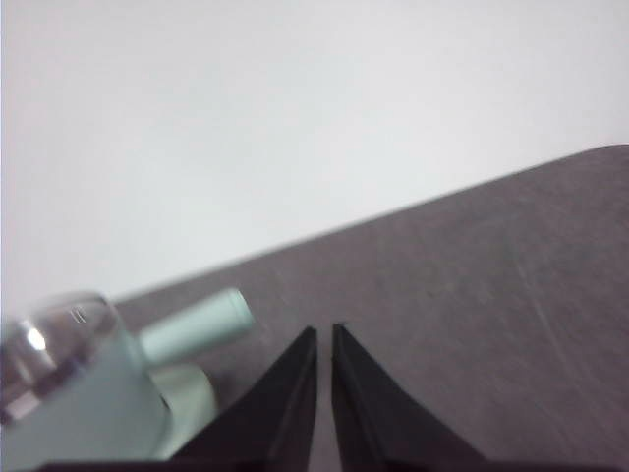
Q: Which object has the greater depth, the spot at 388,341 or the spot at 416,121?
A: the spot at 416,121
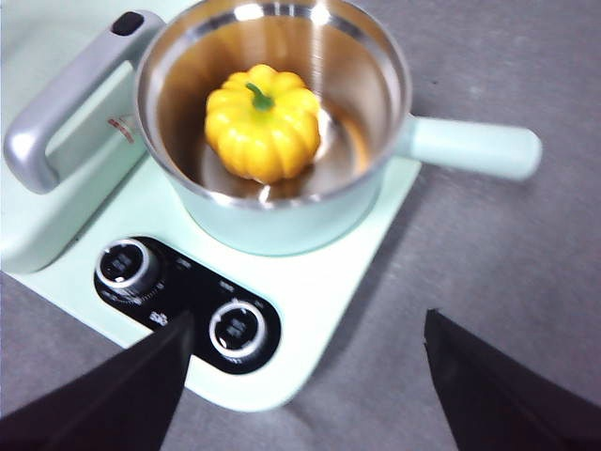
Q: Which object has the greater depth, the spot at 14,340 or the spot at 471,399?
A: the spot at 14,340
